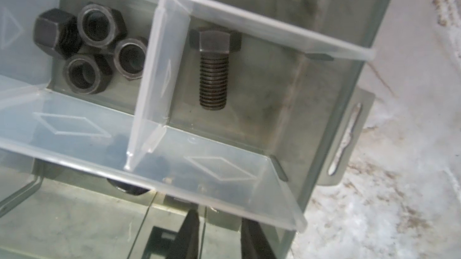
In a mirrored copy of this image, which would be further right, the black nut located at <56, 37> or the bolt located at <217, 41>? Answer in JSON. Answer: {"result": "the black nut"}
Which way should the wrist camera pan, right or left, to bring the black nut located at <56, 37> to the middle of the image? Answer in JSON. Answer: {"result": "left"}
